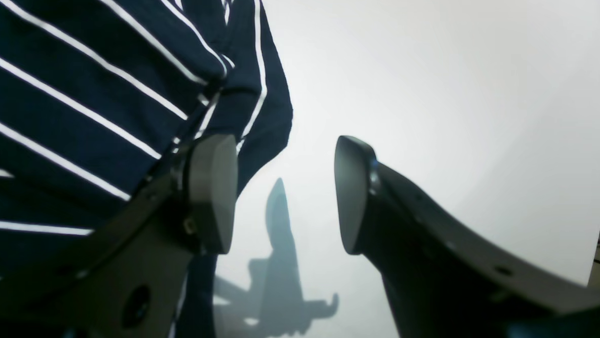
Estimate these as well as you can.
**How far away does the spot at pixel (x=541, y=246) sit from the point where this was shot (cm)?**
Looking through the camera, the spot at pixel (x=541, y=246) is about 27.8 cm away.

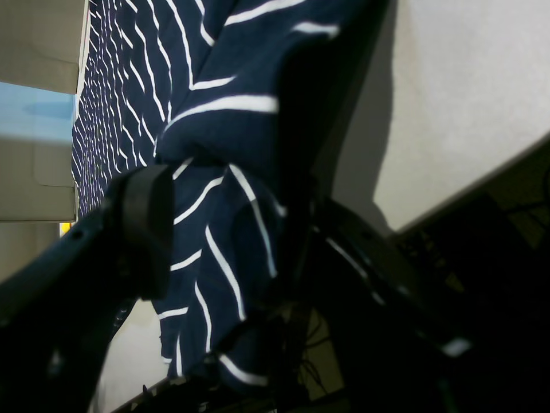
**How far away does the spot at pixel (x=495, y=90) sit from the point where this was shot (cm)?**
Looking through the camera, the spot at pixel (x=495, y=90) is about 7.7 cm away.

